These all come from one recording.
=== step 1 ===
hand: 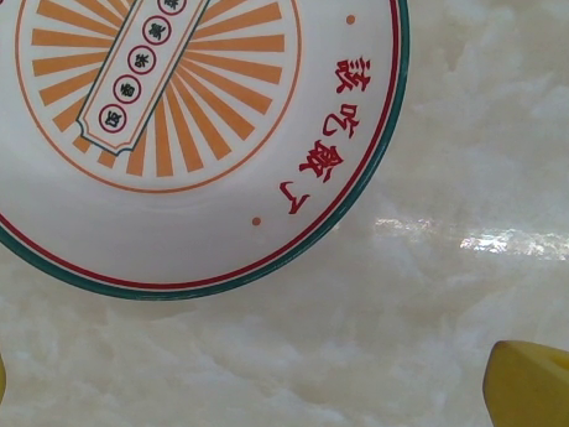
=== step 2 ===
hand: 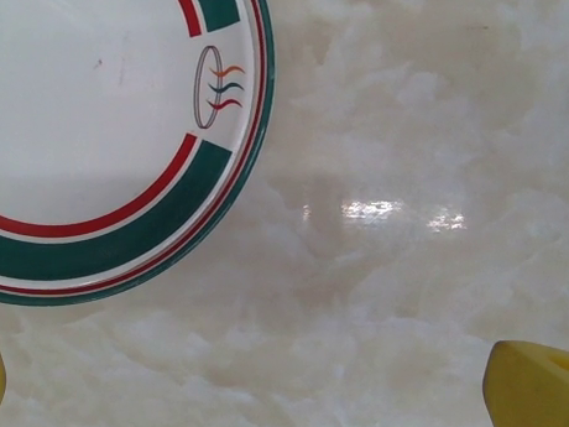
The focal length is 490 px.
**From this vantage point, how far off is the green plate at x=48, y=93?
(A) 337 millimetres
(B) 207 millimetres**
B

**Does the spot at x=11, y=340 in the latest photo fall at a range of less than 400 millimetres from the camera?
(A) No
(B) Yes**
B

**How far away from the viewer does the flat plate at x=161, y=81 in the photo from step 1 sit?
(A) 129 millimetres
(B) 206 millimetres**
B

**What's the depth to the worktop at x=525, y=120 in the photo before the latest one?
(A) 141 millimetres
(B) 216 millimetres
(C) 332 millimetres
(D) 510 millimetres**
B

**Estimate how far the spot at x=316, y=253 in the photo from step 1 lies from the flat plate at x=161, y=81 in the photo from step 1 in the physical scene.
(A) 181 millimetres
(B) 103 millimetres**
B

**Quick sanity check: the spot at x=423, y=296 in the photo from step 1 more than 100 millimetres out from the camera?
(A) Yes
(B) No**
A

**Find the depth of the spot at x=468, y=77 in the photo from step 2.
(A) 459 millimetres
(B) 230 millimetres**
B

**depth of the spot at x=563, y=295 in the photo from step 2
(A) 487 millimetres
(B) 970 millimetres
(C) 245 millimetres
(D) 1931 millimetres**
C

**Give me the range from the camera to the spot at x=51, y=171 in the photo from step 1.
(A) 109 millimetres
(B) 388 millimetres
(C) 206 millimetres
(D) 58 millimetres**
C

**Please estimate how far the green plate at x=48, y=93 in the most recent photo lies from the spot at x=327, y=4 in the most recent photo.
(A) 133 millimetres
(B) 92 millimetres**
A

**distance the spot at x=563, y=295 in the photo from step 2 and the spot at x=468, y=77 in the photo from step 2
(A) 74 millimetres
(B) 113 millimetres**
B

